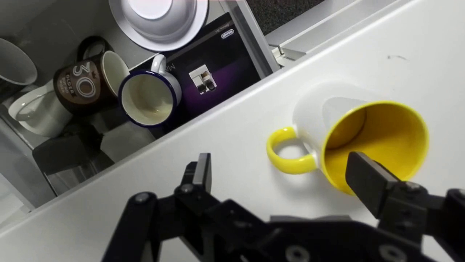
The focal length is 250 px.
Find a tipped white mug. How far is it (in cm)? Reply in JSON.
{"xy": [40, 112], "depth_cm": 41.9}
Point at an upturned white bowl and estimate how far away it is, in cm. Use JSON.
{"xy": [156, 22], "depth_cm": 39.2}
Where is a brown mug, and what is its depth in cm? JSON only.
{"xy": [83, 83], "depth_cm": 38.1}
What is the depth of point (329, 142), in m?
0.284
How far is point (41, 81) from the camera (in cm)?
46.5
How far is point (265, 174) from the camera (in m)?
0.308
